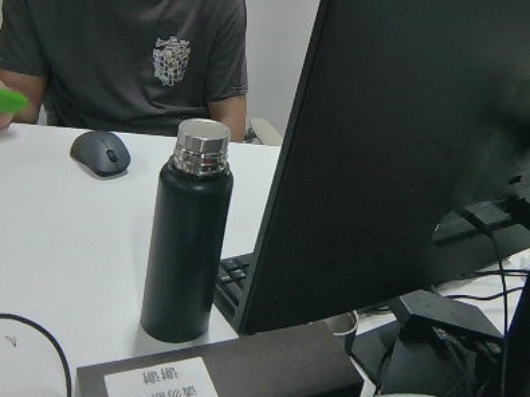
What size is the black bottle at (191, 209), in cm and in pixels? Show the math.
Real size ~ 23.0 cm
Endpoints: (171, 340), (205, 119)
Apparent size = sqrt((205 - 171)**2 + (340 - 119)**2) = 224 px
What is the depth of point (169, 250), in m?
0.59
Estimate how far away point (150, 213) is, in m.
0.83
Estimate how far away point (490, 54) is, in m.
0.48
